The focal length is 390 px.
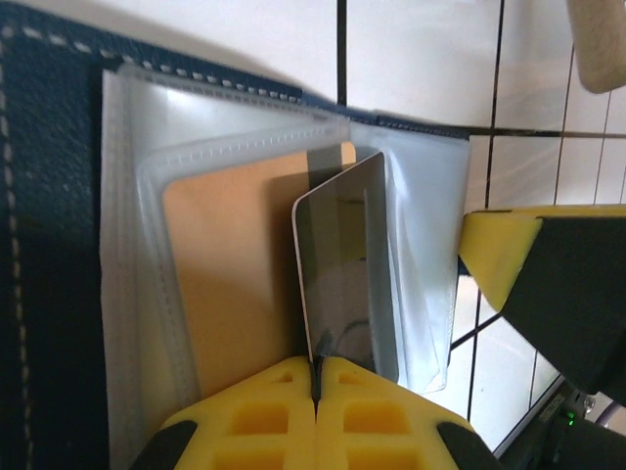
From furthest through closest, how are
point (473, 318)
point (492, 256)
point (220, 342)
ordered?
point (473, 318)
point (492, 256)
point (220, 342)

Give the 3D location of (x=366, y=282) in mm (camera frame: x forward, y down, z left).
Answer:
(117, 14, -17)

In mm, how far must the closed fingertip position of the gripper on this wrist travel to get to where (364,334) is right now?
29

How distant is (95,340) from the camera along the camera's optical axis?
73mm

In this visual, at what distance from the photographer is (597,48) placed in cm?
16.2

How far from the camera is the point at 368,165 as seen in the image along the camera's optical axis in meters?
0.114

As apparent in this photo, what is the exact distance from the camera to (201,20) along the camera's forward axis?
8.2 cm

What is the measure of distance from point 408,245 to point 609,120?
0.958ft

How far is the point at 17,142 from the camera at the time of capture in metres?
0.061

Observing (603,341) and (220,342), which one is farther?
(603,341)

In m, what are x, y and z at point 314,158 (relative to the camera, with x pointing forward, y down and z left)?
(0.099, -0.020, -0.001)

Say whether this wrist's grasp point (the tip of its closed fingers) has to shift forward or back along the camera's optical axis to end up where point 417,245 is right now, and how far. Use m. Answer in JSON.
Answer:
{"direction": "forward", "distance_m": 0.045}

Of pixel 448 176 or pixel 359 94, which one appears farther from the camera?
pixel 448 176

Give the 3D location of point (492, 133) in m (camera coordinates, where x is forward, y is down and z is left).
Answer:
(0.179, -0.048, -0.084)

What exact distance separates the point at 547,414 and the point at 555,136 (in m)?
0.216

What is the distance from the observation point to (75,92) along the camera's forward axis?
0.066 meters

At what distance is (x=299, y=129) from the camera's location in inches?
3.81

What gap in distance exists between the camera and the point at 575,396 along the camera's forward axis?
334 mm

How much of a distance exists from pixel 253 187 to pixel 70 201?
0.117 ft

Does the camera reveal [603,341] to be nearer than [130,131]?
No

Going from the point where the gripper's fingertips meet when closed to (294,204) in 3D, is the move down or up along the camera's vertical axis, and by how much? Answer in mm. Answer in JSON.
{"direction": "up", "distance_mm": 42}

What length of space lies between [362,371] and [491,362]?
0.174 metres

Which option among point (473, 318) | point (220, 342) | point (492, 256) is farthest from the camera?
point (473, 318)

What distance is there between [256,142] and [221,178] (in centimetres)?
1.3

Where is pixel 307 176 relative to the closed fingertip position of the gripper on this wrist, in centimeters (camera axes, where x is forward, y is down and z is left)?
(0.4, -4.9, 0.2)

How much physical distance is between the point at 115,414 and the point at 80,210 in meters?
0.041

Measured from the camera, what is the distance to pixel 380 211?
121mm
